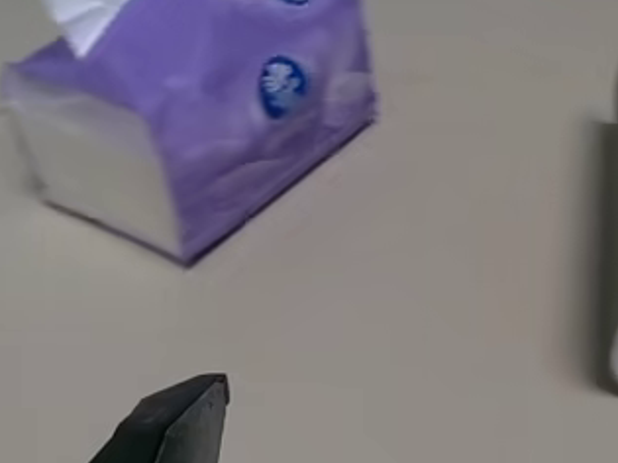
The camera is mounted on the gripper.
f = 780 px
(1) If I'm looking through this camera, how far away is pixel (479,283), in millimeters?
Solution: That's 255 millimeters.
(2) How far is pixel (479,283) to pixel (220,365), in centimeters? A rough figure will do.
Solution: Just about 9 centimeters.
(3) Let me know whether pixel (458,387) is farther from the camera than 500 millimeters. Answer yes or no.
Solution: no
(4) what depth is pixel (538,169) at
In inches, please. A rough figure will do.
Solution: That's 12 inches.
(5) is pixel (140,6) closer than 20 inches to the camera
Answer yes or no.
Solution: yes
